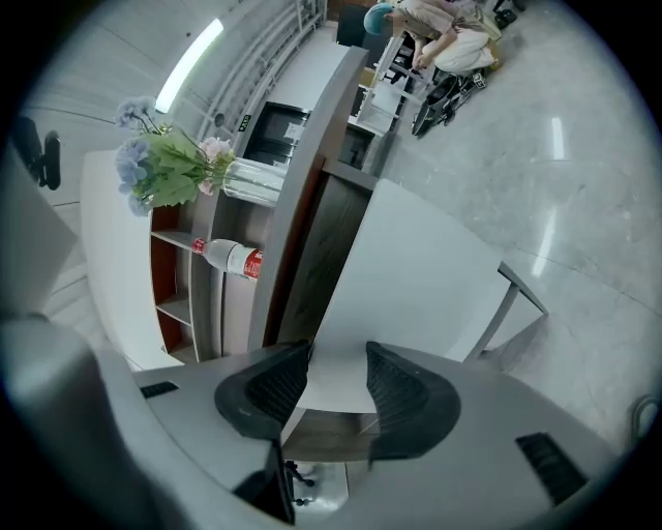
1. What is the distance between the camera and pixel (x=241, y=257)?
265 millimeters.
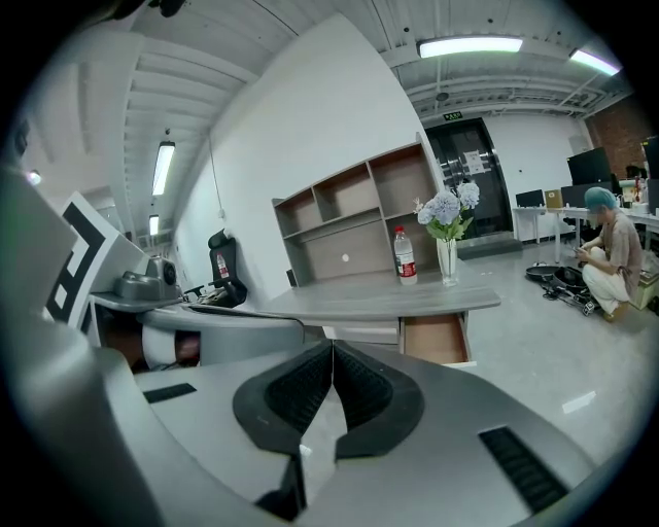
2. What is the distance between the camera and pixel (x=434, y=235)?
407 millimeters.
